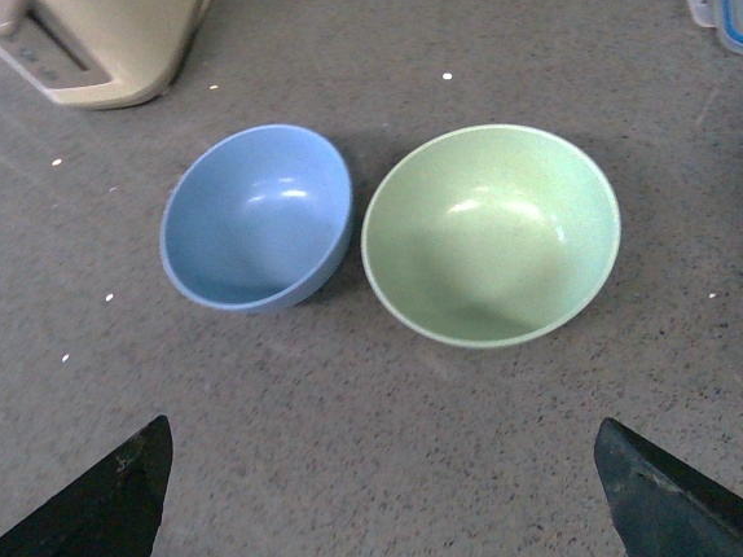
The gripper backs away from the blue bowl at (258, 216) by moving to the right.
To avoid the green bowl at (491, 242), the gripper should sidestep left.
